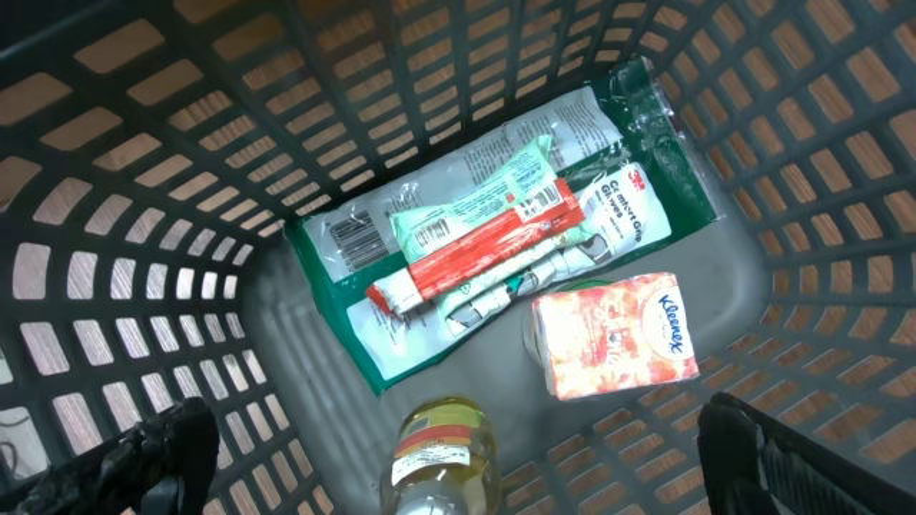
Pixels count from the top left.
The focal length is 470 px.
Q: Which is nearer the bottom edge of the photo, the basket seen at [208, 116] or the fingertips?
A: The fingertips
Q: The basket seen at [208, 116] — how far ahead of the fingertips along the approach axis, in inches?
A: About 5 in
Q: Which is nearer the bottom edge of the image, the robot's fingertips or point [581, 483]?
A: Point [581, 483]
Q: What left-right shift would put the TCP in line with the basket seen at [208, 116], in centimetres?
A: Left by 11 cm
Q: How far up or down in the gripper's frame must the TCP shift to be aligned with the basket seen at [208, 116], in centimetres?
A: Up by 4 cm
